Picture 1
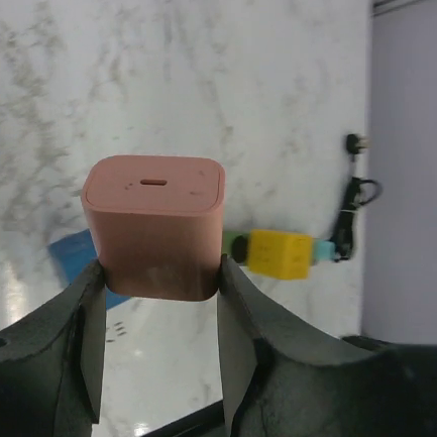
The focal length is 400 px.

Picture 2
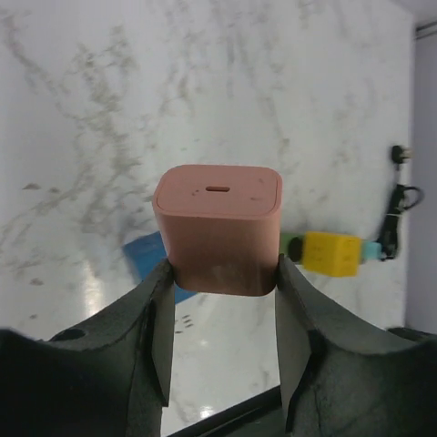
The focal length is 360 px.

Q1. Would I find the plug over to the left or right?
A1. right

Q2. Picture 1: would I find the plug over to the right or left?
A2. right

